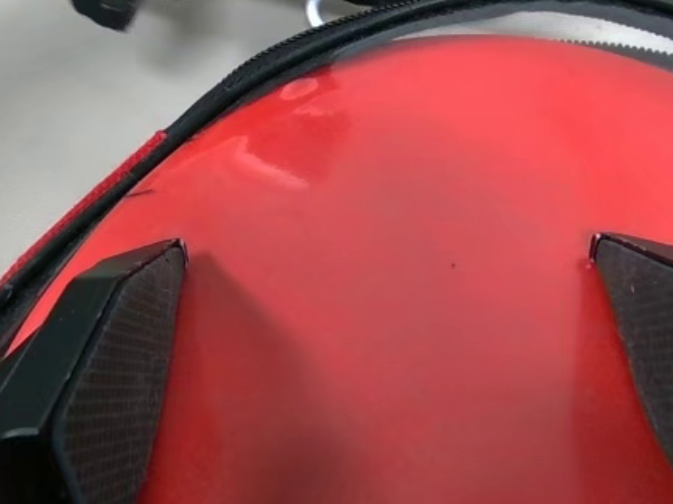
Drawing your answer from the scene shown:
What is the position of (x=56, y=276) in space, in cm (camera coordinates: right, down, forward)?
(-5.0, 0.4, 10.8)

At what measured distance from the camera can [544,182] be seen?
0.113 metres

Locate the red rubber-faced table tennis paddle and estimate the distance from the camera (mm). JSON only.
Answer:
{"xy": [430, 302], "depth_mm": 103}

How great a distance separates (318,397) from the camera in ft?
0.315

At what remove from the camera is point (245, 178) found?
115 millimetres

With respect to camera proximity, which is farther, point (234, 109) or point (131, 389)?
point (234, 109)

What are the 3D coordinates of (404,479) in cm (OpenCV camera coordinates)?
(1.0, 3.3, 9.1)

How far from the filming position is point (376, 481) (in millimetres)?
91

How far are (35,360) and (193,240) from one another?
0.046 meters

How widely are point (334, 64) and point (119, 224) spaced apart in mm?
56

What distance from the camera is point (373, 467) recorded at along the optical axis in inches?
3.60

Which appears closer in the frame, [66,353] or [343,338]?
[66,353]

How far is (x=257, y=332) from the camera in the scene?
101 millimetres

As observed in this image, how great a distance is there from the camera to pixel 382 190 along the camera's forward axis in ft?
0.371

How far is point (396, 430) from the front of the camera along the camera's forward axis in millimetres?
94

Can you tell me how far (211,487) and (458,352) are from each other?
43 millimetres

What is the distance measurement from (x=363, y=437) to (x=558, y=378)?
0.032 m
